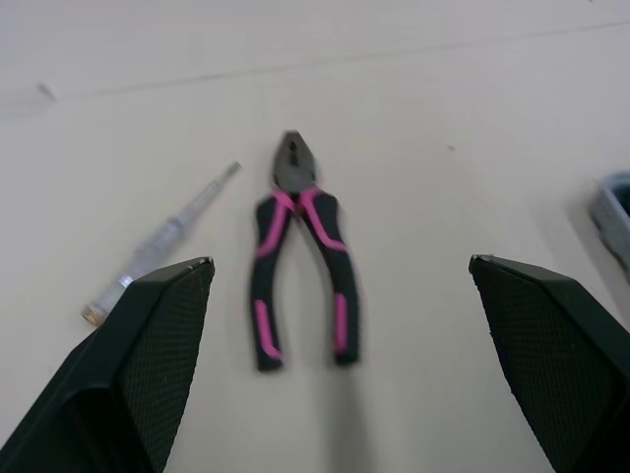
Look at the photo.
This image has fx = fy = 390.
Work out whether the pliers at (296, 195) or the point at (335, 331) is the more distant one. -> pliers at (296, 195)
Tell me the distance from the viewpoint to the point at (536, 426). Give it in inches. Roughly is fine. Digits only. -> 3
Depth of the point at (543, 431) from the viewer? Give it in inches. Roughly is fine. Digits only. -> 3
